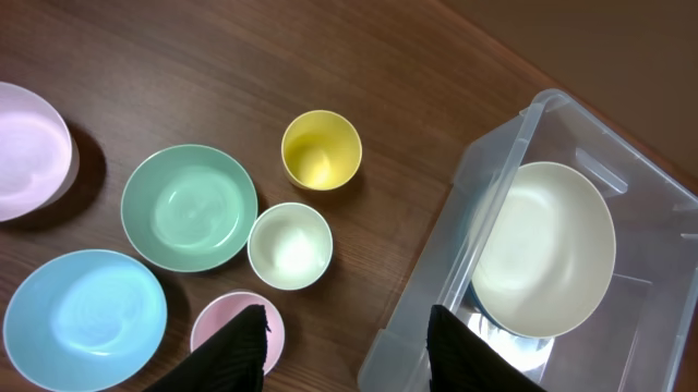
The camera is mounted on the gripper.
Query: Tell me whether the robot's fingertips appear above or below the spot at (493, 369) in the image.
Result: The robot's fingertips appear above the spot at (493, 369) in the image.
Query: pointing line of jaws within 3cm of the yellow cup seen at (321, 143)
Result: No.
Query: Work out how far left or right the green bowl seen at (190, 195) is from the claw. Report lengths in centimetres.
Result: Best guess: 16.9cm to the left.
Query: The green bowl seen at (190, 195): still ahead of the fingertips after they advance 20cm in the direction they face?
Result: Yes.
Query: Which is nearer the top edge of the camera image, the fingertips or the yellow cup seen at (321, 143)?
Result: The yellow cup seen at (321, 143) is closer to the top edge than the fingertips.
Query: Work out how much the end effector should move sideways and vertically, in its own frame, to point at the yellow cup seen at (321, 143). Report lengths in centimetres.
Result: Move 3.3cm to the left and 5.0cm down.
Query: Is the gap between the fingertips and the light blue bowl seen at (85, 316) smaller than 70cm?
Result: Yes.
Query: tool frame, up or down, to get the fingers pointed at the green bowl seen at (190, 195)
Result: Shift down.
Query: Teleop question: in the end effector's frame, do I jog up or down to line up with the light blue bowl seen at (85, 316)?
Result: It's down.
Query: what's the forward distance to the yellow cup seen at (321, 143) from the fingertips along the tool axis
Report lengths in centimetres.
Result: Close to 31.6cm.
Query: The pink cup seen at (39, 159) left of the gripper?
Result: Yes.
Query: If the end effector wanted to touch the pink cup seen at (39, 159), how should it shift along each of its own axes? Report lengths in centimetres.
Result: It's 29.9cm to the left, 4.4cm down and 24.7cm forward in the gripper's frame.
